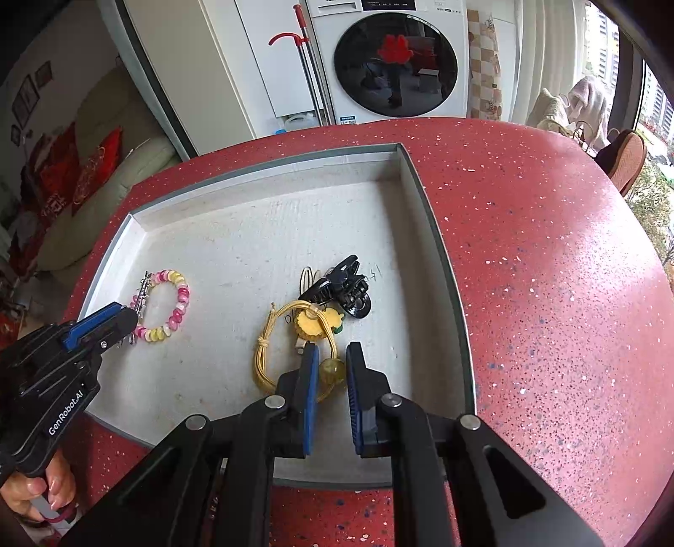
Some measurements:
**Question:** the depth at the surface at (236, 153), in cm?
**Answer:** 29.8

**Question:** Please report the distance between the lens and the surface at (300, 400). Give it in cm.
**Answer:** 8.2

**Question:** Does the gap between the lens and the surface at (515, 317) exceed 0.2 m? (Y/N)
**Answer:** N

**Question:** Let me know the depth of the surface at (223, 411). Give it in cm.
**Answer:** 12.7

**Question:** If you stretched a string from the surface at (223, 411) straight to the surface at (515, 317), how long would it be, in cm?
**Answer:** 17.8

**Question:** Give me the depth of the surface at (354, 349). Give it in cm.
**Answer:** 11.4

